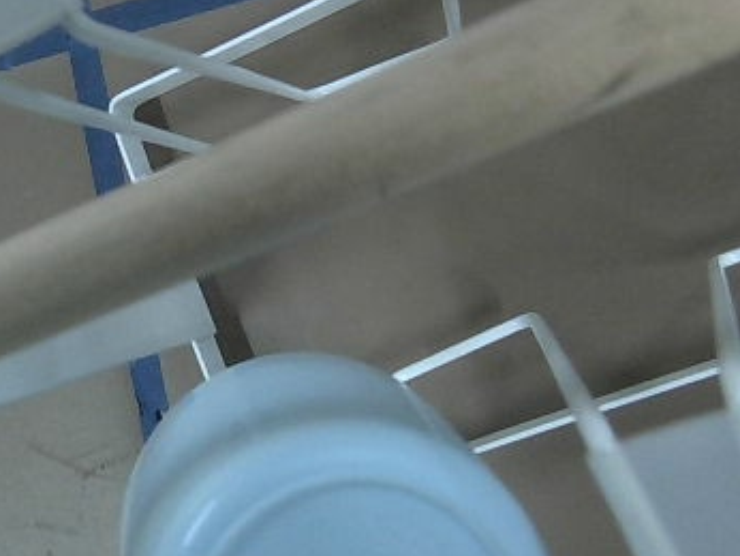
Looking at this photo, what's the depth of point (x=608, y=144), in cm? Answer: 27.0
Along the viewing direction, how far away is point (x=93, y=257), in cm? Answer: 11.2
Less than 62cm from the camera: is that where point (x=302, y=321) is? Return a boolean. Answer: True
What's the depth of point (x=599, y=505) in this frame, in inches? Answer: 10.8
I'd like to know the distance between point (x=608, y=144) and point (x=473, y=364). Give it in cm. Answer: 6.9
